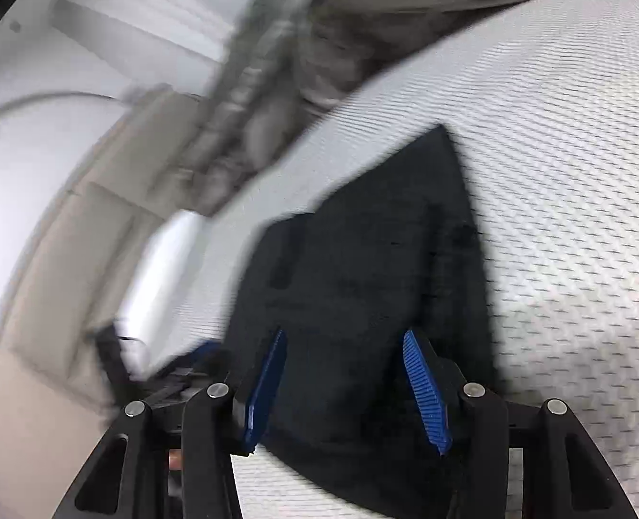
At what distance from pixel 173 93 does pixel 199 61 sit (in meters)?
0.33

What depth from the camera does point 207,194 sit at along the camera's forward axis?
892mm

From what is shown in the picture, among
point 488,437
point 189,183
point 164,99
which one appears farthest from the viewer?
point 164,99

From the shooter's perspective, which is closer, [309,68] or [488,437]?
[488,437]

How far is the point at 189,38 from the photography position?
155.5 centimetres

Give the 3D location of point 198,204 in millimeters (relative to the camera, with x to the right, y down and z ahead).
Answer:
(-416, -186, 935)

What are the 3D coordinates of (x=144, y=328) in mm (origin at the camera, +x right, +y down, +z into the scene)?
(-567, 220, 806)

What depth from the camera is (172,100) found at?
5.964 feet

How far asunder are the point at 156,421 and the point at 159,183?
178.9 cm

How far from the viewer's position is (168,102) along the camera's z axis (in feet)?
5.89

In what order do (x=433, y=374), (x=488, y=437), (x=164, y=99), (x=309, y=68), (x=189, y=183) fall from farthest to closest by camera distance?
(x=164, y=99) > (x=189, y=183) > (x=309, y=68) > (x=433, y=374) > (x=488, y=437)

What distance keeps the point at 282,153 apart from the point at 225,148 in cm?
16.4

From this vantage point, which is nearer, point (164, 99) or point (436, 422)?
point (436, 422)

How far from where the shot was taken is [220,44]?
5.241ft

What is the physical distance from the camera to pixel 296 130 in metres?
0.69

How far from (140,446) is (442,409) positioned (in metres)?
0.08

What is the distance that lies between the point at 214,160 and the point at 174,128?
1341mm

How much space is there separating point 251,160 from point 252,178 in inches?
2.72

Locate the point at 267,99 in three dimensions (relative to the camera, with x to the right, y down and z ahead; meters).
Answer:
(-0.128, -0.376, 0.616)

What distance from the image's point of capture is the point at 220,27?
1488 mm

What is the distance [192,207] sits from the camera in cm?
94.9

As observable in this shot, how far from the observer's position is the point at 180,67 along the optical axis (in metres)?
1.79

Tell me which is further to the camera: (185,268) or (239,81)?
(185,268)
